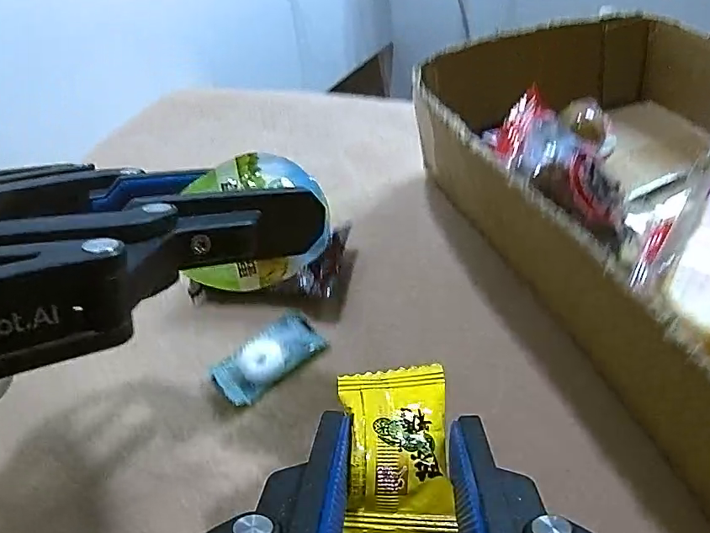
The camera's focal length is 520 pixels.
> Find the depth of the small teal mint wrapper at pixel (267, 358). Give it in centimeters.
20.1 cm
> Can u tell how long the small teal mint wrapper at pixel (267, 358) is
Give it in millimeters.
47 mm
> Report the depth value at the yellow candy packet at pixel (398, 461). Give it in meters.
0.123 m
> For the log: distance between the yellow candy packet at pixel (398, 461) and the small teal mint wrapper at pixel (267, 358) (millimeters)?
95 mm
